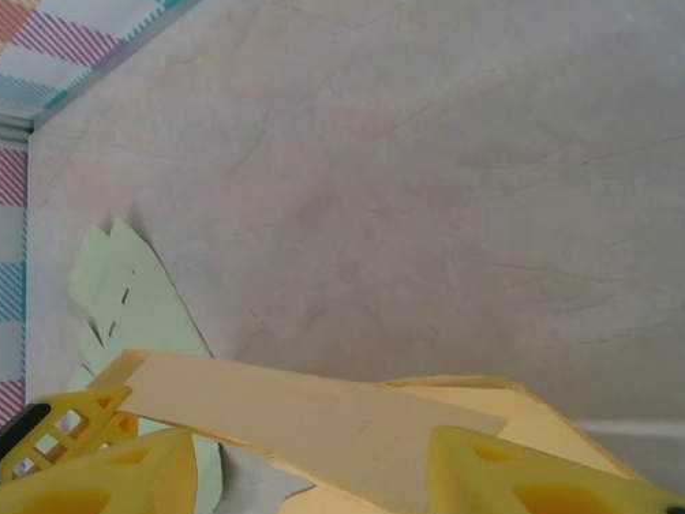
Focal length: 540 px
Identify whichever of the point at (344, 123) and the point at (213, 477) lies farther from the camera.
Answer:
the point at (213, 477)
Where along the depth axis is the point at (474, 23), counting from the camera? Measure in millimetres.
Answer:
approx. 261 millimetres
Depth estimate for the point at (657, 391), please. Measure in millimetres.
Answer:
approx. 206 millimetres
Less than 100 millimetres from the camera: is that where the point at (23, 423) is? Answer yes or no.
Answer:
no
